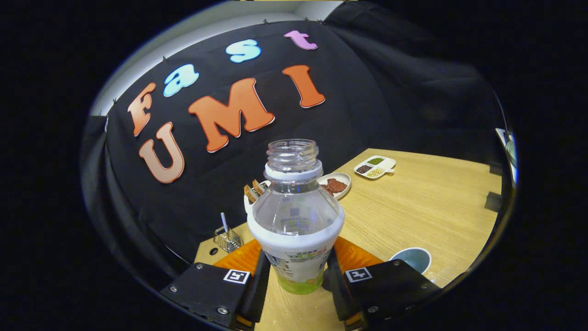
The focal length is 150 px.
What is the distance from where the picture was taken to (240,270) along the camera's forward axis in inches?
3.01

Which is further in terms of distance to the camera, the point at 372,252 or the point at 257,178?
the point at 257,178

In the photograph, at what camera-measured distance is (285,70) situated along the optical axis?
2.038 feet

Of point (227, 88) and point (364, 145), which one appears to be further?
point (364, 145)

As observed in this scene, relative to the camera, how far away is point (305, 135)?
0.723 m

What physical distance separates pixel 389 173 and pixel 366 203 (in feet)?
0.644

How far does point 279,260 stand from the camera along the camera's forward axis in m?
0.087

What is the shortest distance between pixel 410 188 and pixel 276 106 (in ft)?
2.220

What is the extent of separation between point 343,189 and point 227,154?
51.5 cm

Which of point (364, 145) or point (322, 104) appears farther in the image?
point (364, 145)

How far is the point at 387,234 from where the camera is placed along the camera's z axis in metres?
0.291

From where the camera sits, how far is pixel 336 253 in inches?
3.95

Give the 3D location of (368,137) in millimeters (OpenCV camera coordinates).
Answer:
(450, -248, 871)

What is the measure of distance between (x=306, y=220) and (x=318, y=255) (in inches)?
1.35

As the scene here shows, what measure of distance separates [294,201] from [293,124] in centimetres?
66.9

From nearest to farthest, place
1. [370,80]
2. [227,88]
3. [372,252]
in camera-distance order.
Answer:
[372,252], [227,88], [370,80]

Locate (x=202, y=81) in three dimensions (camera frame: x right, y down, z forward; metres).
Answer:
(-0.477, -0.520, 0.502)

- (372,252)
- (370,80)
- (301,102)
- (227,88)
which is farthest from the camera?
(370,80)

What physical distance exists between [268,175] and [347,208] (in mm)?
428

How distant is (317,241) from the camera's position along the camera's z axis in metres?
0.075

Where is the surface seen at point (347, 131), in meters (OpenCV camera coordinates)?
(0.284, -0.263, 0.811)

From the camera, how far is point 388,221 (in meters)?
0.325

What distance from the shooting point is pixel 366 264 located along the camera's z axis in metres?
0.079
